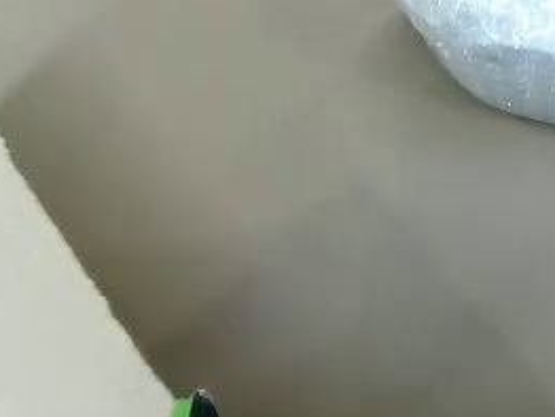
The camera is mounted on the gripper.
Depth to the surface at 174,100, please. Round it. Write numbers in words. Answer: twenty-nine centimetres
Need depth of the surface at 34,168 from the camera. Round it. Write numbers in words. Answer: thirty-one centimetres
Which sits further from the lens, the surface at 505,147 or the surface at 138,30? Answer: the surface at 138,30
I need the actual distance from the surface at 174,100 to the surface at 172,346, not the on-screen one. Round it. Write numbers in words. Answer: nine centimetres
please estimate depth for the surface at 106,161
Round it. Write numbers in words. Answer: thirty centimetres
